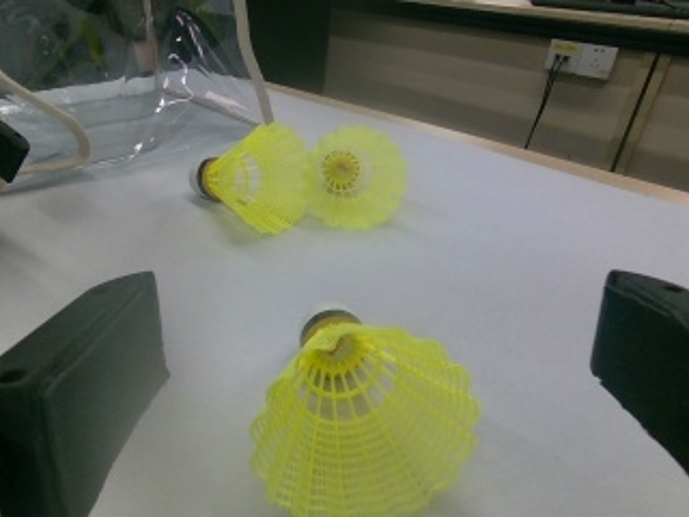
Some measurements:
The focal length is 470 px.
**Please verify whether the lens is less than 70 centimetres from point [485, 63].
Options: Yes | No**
No

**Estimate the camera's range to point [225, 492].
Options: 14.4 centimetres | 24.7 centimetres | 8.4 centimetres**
14.4 centimetres

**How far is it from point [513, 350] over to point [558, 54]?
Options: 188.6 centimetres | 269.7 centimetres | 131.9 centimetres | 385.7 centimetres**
131.9 centimetres

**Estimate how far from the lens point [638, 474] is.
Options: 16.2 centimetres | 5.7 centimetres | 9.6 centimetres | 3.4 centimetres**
16.2 centimetres

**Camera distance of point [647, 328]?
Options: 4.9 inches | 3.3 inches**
3.3 inches

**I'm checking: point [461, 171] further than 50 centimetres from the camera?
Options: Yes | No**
No

